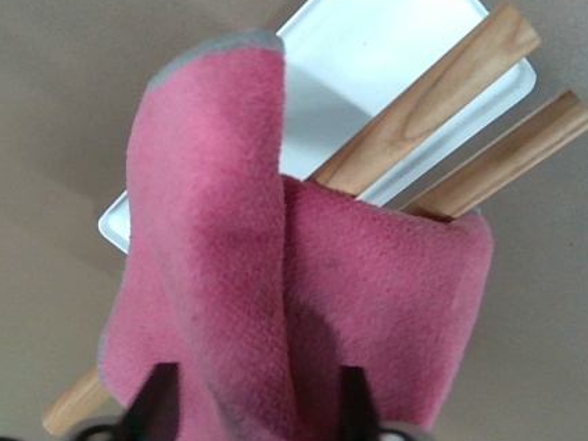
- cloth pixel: x=287, y=315
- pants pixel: Not in view.
